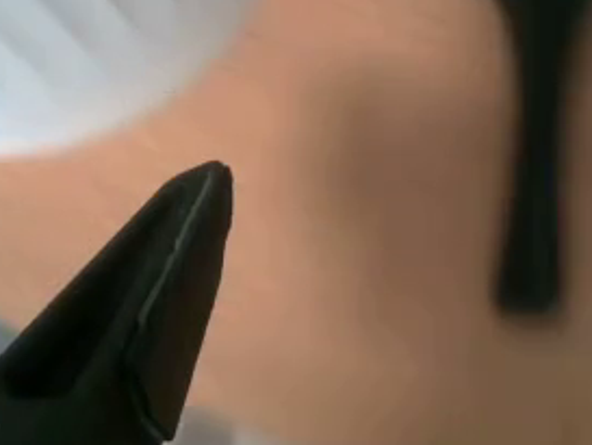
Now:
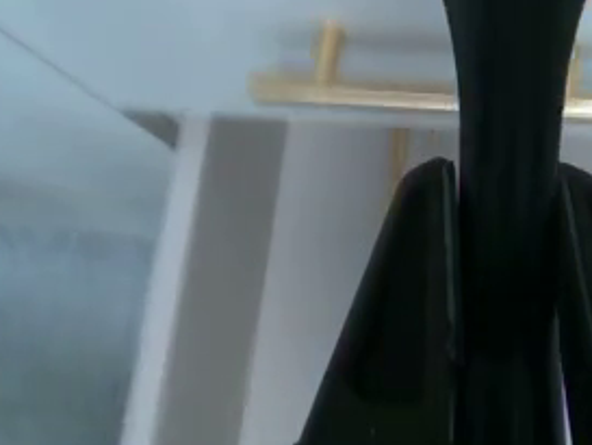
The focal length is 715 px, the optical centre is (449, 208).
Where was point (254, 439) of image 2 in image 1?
out of view
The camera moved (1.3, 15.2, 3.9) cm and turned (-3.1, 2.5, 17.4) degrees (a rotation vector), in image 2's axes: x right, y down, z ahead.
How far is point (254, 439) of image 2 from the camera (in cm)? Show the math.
In image 1: out of view, so can't triangulate
Estimated depth ≈ 51.4 cm
